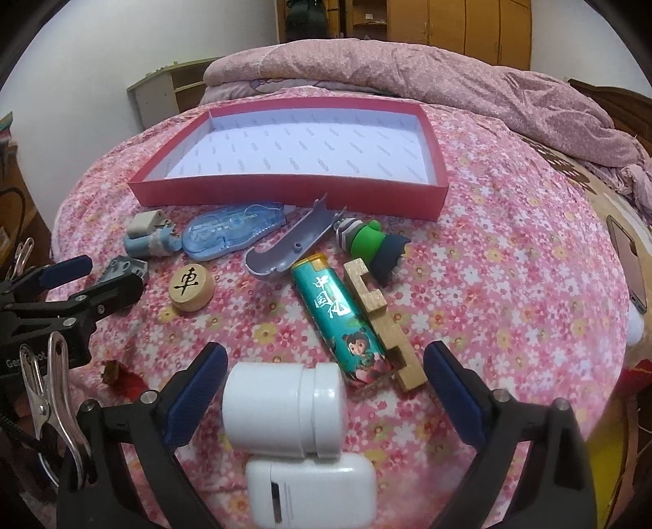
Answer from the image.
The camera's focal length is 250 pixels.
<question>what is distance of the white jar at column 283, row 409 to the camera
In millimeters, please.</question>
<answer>76 mm</answer>
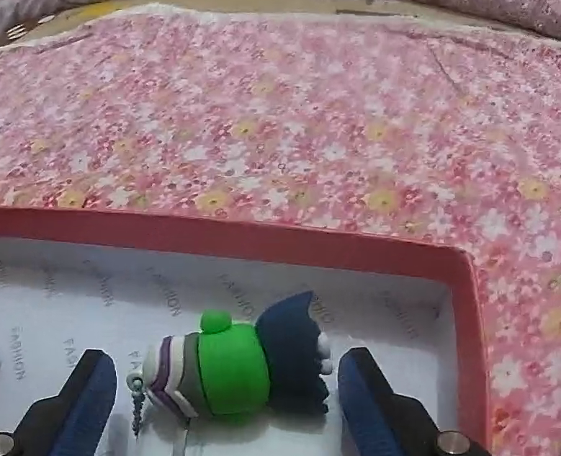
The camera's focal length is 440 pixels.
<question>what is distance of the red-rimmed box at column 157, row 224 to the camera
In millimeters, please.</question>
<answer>136 mm</answer>
